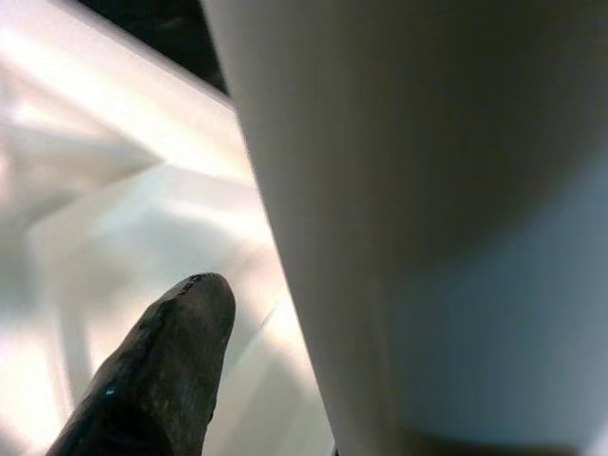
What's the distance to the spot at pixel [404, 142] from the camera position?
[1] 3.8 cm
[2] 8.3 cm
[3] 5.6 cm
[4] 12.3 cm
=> [3]
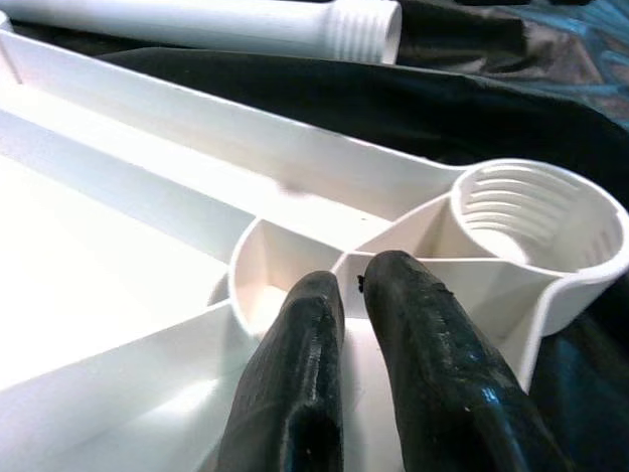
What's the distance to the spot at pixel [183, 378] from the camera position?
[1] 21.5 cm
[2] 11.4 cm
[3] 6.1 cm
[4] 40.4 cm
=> [2]
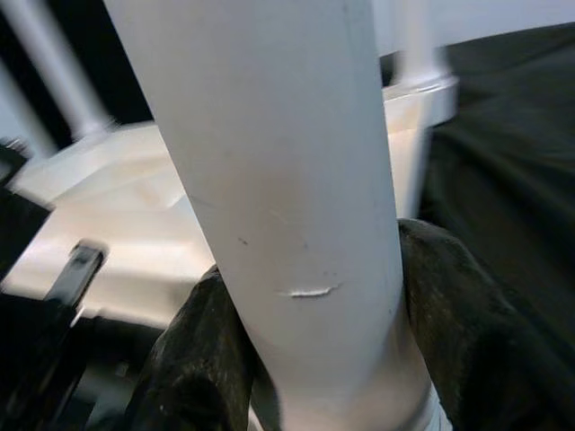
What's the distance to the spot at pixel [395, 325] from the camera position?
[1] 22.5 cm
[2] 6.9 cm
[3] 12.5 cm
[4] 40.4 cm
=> [2]
